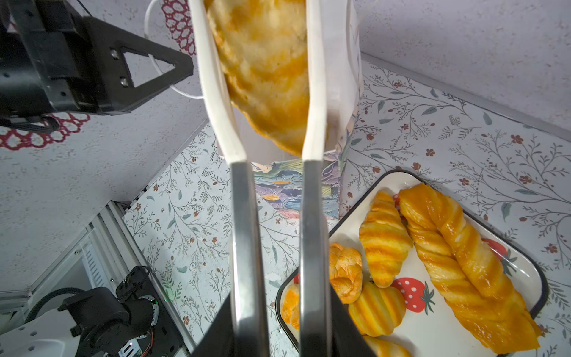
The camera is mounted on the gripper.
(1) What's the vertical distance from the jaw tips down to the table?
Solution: 31.4 cm
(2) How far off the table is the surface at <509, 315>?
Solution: 4.8 cm
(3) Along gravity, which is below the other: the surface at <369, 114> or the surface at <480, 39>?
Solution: the surface at <369, 114>
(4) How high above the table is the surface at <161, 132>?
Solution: 2.7 cm
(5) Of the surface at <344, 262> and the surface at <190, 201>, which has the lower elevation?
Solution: the surface at <190, 201>
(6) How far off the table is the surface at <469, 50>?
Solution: 5.9 cm
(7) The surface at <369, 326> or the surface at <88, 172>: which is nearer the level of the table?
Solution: the surface at <369, 326>
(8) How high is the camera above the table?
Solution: 41.7 cm
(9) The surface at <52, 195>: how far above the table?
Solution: 11.3 cm
